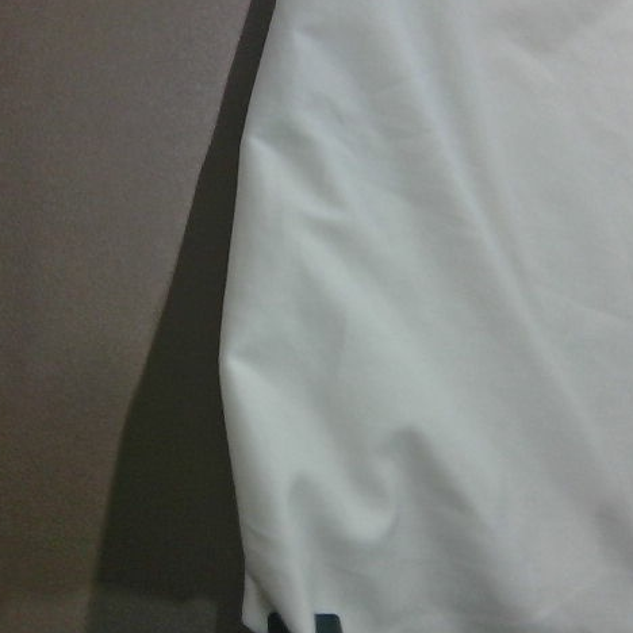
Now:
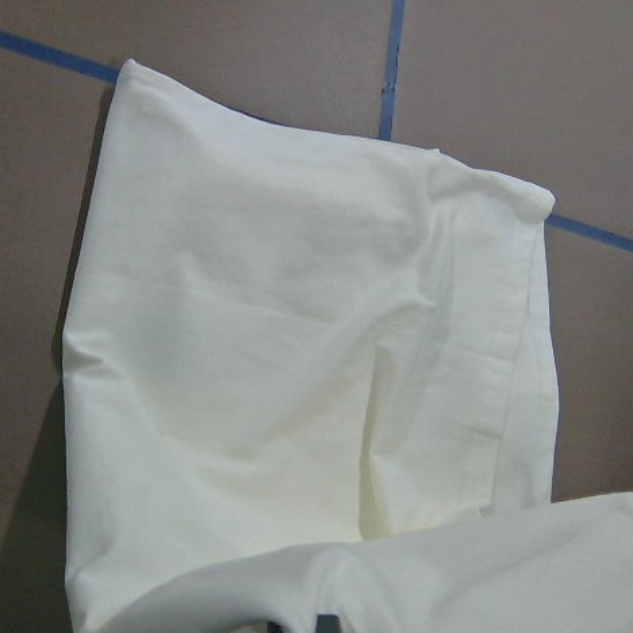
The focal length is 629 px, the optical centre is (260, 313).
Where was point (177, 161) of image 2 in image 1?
out of view
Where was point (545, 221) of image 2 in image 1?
out of view
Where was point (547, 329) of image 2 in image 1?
out of view
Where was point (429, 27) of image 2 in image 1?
out of view
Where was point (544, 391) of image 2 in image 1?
out of view
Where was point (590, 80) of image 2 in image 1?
out of view
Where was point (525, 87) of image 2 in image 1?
out of view
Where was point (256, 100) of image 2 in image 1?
out of view
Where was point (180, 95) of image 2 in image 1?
out of view
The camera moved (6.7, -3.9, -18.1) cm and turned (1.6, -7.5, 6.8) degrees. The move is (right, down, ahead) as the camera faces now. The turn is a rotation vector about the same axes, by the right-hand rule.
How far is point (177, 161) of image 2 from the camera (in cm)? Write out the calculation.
In image 1: out of view, so can't triangulate
Depth by eye ~ 36.8 cm
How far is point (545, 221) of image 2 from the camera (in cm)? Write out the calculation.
In image 1: out of view, so can't triangulate
Depth by eye ~ 47.6 cm
